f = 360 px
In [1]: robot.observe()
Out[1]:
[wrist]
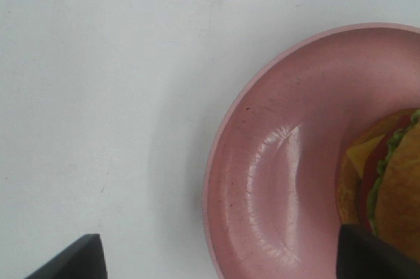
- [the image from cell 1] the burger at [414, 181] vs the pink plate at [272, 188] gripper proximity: The burger.
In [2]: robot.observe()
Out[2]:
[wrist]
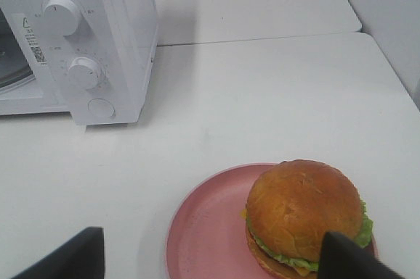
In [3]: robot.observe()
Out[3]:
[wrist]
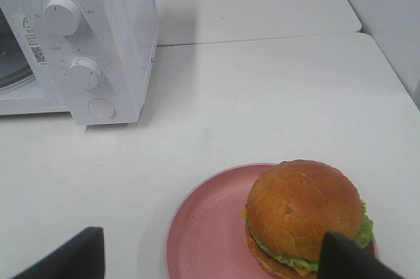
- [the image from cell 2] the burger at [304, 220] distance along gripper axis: 0.16m.
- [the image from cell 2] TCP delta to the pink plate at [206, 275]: 0.00m left, 0.17m down, 0.20m forward.
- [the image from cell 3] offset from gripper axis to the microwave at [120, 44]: 0.11m left, 0.05m up.
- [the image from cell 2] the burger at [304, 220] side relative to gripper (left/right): Right.
